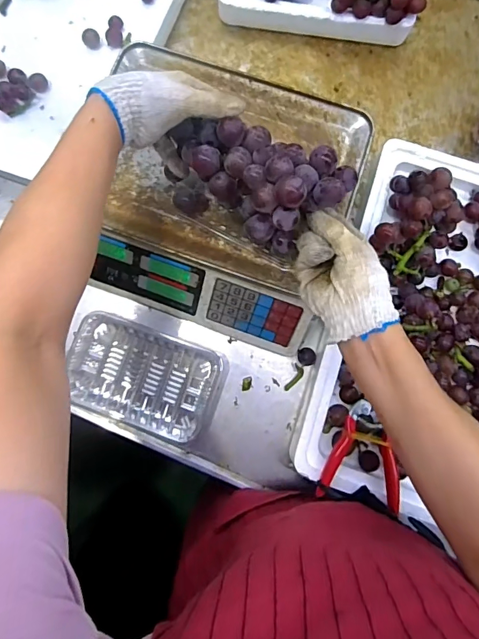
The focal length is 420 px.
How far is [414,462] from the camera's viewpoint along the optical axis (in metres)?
0.376

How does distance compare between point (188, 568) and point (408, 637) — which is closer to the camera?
point (408, 637)

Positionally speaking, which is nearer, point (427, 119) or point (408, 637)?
point (408, 637)

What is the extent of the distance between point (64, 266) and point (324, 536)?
0.949 feet

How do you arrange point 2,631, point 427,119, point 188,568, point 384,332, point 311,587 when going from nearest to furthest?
point 2,631 < point 311,587 < point 384,332 < point 188,568 < point 427,119

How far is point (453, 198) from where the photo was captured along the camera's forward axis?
49.1 centimetres

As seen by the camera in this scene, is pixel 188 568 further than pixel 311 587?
Yes

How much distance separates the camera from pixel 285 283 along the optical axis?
0.474 m

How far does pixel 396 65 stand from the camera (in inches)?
24.03

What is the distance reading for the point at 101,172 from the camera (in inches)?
12.64

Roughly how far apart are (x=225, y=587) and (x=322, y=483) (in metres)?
0.234

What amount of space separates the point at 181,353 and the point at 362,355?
261 millimetres

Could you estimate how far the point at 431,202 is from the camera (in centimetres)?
49.0

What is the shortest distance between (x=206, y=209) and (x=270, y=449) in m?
0.318

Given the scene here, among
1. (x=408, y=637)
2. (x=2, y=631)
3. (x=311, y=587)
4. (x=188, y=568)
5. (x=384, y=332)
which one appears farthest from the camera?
(x=188, y=568)

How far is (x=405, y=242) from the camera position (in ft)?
1.777

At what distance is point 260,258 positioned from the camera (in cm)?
47.7

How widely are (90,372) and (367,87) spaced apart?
589mm

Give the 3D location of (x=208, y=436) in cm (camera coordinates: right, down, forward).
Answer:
(-4.1, 14.3, 57.7)

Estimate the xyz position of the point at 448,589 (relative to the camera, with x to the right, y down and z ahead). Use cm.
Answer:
(13.5, 16.9, 31.2)

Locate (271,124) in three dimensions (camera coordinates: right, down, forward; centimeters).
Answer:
(4.0, -24.3, 48.4)

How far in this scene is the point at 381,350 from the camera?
1.229 ft

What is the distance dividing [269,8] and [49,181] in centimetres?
49.9
